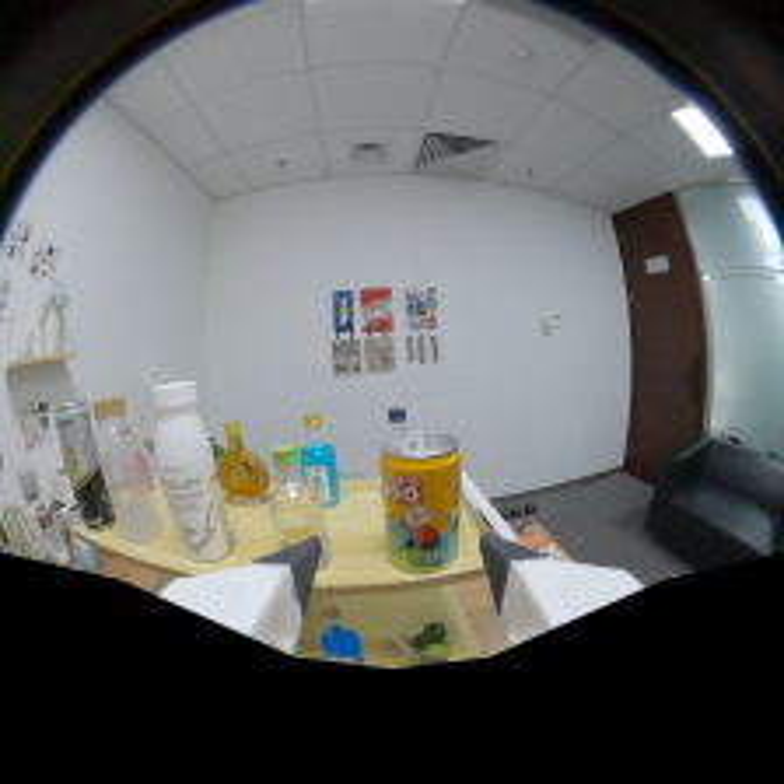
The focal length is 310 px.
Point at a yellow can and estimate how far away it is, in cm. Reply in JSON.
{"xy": [421, 502], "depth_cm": 18.2}
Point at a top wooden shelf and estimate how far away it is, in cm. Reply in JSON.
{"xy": [358, 558], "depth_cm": 21.6}
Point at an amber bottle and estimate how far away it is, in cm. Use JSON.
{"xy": [243, 467], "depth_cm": 29.9}
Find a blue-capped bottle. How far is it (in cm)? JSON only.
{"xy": [316, 470], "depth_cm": 29.2}
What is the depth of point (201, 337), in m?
1.786
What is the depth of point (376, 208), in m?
1.865
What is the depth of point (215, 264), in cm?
179.8
